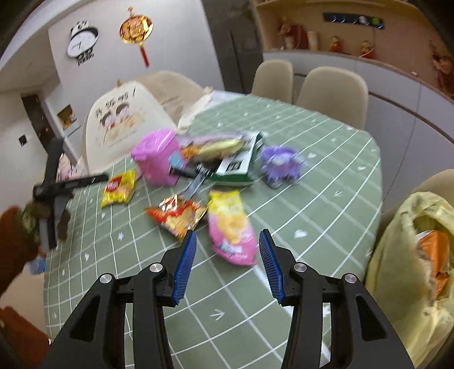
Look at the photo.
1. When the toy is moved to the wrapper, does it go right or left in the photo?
Left
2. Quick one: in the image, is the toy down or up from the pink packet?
Up
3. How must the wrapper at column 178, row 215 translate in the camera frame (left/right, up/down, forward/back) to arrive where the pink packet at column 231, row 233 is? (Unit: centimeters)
8.0 centimetres right; 1.6 centimetres down; 3.8 centimetres back
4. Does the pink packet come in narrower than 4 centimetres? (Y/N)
N
